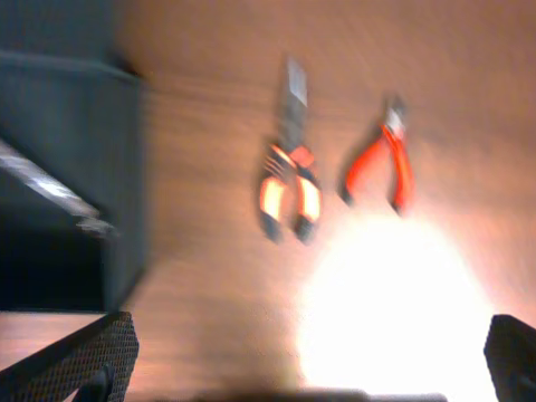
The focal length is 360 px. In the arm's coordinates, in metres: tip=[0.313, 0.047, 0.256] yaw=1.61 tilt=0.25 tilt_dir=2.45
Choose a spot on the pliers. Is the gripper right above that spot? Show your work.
Pliers: at (289, 158)
Going straight down, the gripper lands at: (266, 169)
Error right in the image ≈ 0.022 m
Error up in the image ≈ 0.011 m
Image right, in the arm's axes = (cos(yaw), sin(yaw)) = (cos(1.61), sin(1.61)) = (-0.039, 0.999)
Image up, in the arm's axes = (-sin(yaw), cos(yaw)) = (-0.999, -0.039)
Move = error right × image right + error up × image up = 0.022 × (-0.039, 0.999) + 0.011 × (-0.999, -0.039) = (-0.012, 0.022) m
Target = tip + move = (0.313, 0.047) + (-0.012, 0.022) = (0.301, 0.069) m
Distance to move = √((-0.012)² + 0.022²) = 0.025 m
Lined up (within 0.02 m)? 0.025 ≥ 0.02, so no
